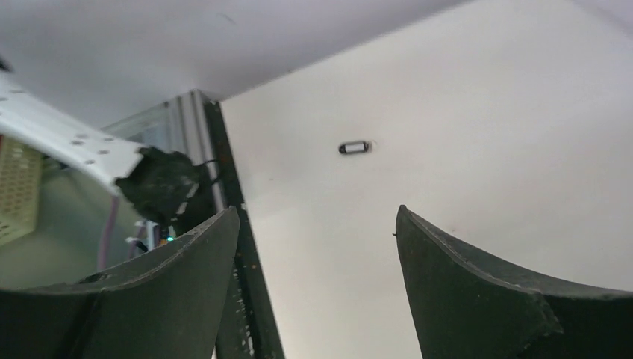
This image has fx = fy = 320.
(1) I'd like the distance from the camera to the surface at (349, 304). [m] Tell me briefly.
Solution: Looking through the camera, the surface at (349, 304) is about 0.404 metres away.
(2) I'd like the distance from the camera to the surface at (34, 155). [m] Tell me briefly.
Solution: Looking through the camera, the surface at (34, 155) is about 0.640 metres away.
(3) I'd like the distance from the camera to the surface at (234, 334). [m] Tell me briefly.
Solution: Looking through the camera, the surface at (234, 334) is about 0.409 metres away.
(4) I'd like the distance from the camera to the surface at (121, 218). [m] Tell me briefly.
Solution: Looking through the camera, the surface at (121, 218) is about 0.545 metres away.
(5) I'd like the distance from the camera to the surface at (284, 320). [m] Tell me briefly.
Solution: Looking through the camera, the surface at (284, 320) is about 0.409 metres away.
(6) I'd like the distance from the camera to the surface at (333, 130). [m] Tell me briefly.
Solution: Looking through the camera, the surface at (333, 130) is about 0.557 metres away.
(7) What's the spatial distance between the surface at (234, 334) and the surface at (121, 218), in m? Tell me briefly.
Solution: The straight-line distance between the surface at (234, 334) and the surface at (121, 218) is 0.298 metres.
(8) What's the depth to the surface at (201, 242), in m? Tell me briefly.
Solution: The distance between the lens and the surface at (201, 242) is 0.102 metres.
